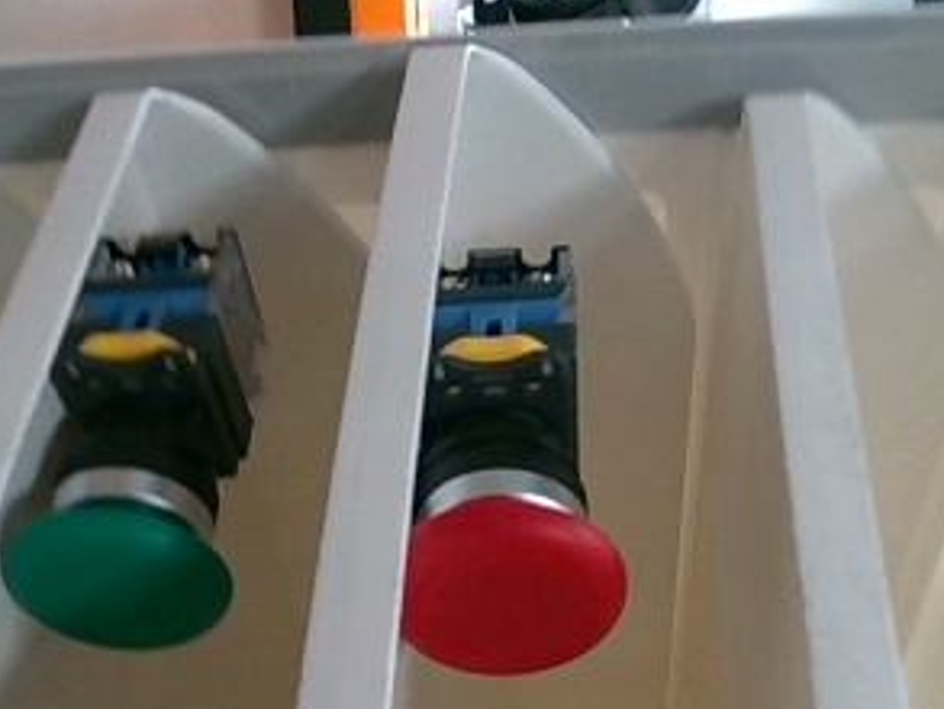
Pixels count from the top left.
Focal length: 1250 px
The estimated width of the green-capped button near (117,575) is 3.6 centimetres.
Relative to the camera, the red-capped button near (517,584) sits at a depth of 18.7 centimetres.
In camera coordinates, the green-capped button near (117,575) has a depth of 20.5 centimetres.
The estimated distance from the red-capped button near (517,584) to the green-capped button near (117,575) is 6.6 centimetres.
